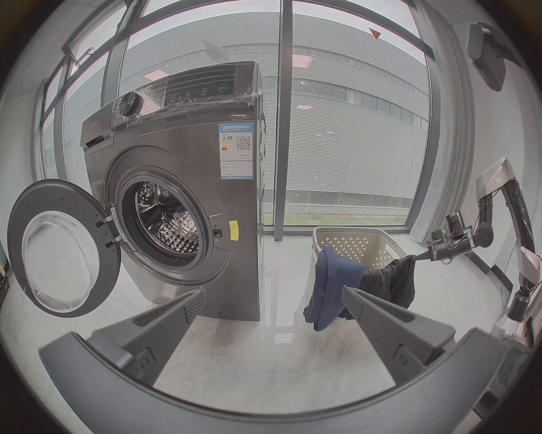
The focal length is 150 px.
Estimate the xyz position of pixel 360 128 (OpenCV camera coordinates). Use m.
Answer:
(0.656, -0.654, 0.883)

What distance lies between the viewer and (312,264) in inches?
22.86

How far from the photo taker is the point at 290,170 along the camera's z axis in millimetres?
1033

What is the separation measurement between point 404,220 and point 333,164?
1.155 metres

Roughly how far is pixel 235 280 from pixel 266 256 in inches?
21.53

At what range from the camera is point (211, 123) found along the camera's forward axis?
0.233 meters

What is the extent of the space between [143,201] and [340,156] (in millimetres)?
1261

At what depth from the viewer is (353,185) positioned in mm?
1096

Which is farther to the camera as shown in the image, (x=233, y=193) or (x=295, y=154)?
(x=295, y=154)

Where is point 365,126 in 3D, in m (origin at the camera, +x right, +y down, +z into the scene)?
(0.706, -0.677, 0.875)

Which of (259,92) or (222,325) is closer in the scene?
(259,92)

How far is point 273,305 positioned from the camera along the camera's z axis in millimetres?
629

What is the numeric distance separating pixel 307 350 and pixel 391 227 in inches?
56.45

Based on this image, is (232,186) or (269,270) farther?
(269,270)

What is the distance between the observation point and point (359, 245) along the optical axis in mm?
647

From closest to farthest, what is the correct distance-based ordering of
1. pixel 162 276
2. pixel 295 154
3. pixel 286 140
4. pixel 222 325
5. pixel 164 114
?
pixel 164 114 < pixel 162 276 < pixel 222 325 < pixel 286 140 < pixel 295 154

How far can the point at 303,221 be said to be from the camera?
1226 millimetres

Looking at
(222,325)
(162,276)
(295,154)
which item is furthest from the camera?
(295,154)

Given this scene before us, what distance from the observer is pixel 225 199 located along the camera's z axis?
0.303 meters

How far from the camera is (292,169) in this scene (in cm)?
103.2

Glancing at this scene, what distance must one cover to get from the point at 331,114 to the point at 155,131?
1.047 m

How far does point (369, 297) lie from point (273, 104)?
1.042m

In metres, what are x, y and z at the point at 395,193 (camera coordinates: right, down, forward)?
(1.198, -0.221, 1.141)
